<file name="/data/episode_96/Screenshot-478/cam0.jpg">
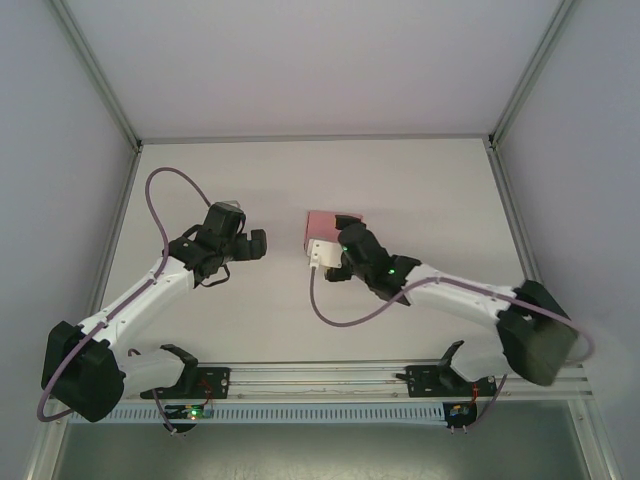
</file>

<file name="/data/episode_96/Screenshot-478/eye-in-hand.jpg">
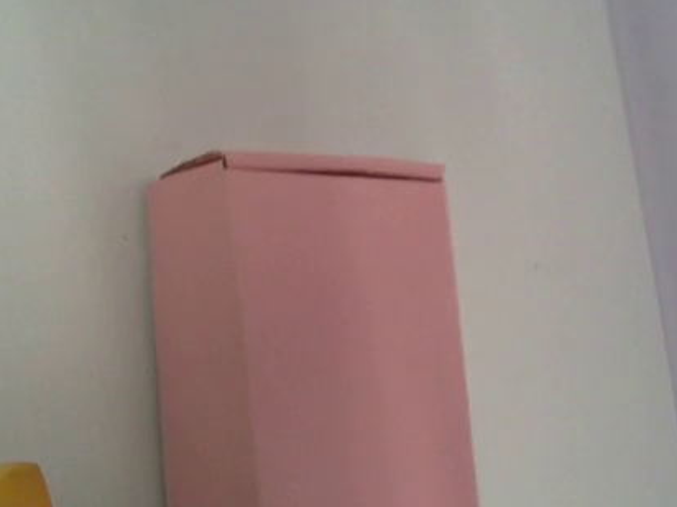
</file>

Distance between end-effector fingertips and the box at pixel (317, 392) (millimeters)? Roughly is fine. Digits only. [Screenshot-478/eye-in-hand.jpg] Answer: 96
